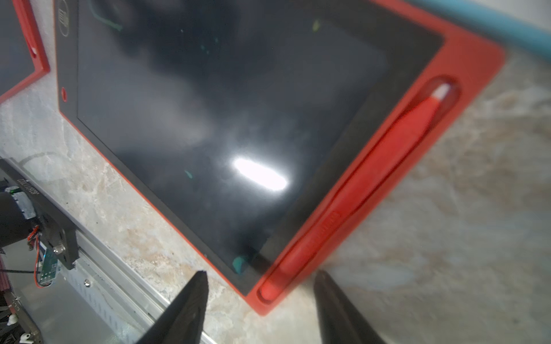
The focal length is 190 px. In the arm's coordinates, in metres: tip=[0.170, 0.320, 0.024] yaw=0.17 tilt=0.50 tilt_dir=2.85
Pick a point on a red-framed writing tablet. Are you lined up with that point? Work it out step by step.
Red-framed writing tablet: at (223, 119)
Where the gripper would land: (276, 265)
Gap right in the picture ≈ -0.026 m
Gap up in the picture ≈ 0.071 m
Picture right, in the arm's axes = (cos(yaw), sin(yaw)) = (cos(0.17), sin(0.17)) = (0.986, 0.169)
Picture up, in the arm's axes = (-sin(yaw), cos(yaw)) = (-0.169, 0.986)
Move = gap right × picture right + gap up × picture up = -0.026 × (0.986, 0.169) + 0.071 × (-0.169, 0.986) = (-0.038, 0.066) m
Goal = tip + move = (0.170, 0.320) + (-0.038, 0.066) = (0.132, 0.386) m
Distance to move = √((-0.038)² + 0.066²) = 0.076 m
Lined up (within 0.02 m)? 0.076 ≥ 0.02, so no
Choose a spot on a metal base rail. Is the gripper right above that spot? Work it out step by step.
Metal base rail: at (98, 267)
Where the gripper would land: (276, 265)
Gap right in the picture ≈ -0.225 m
Gap up in the picture ≈ -0.086 m
Picture right, in the arm's axes = (cos(yaw), sin(yaw)) = (cos(0.17), sin(0.17)) = (0.986, 0.169)
Picture up, in the arm's axes = (-sin(yaw), cos(yaw)) = (-0.169, 0.986)
Move = gap right × picture right + gap up × picture up = -0.225 × (0.986, 0.169) + (-0.086) × (-0.169, 0.986) = (-0.207, -0.123) m
Goal = tip + move = (0.170, 0.320) + (-0.207, -0.123) = (-0.037, 0.197) m
Distance to move = √((-0.207)² + (-0.123)²) = 0.241 m
Lined up (within 0.02 m)? 0.241 ≥ 0.02, so no
